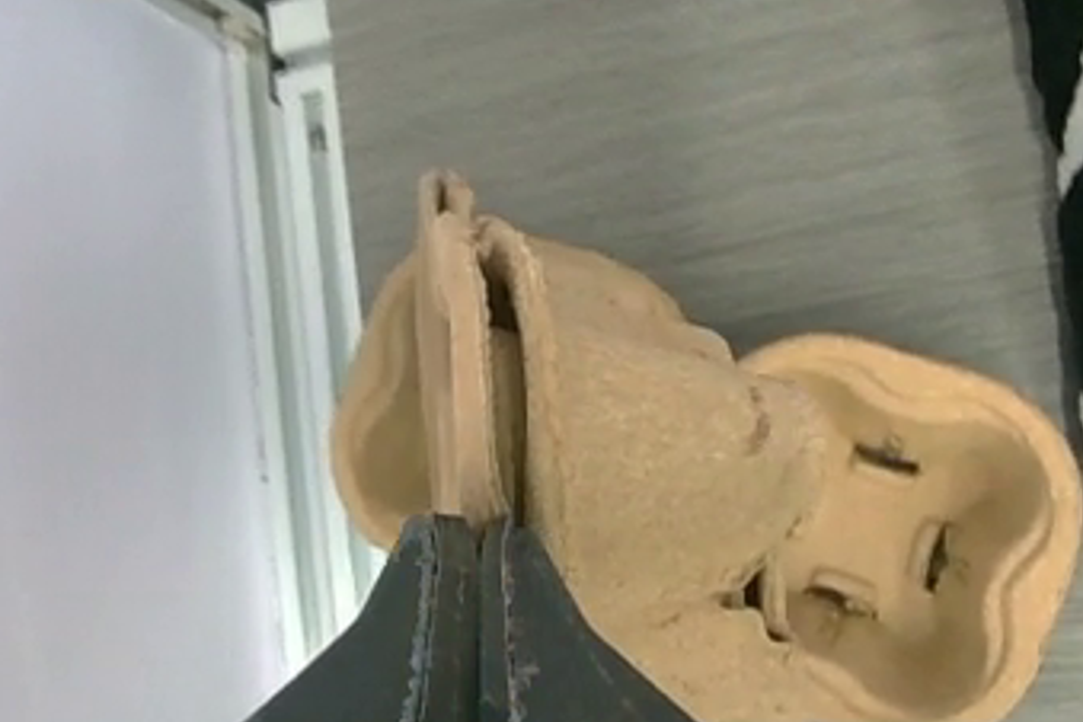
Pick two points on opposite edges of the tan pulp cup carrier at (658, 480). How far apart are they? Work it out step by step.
Actual size ≈ 21.3 cm
Opposite edges: (354, 365), (1047, 628)
Size in the image = √((1047 − 354)² + (628 − 365)²) = 741 px
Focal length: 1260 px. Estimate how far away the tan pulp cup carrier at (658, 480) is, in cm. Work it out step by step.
Depth = focal length × actual size ÷ size in the image = 1260 × 21.3 ÷ 741 = 36.2 cm
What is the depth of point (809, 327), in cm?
41.1
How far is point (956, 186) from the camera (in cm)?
39.9
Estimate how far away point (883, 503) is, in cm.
37.7
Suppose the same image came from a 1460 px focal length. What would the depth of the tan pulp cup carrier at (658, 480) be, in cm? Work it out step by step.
Depth = focal length × actual size ÷ size in the image = 1460 × 21.3 ÷ 741 = 42.0 cm
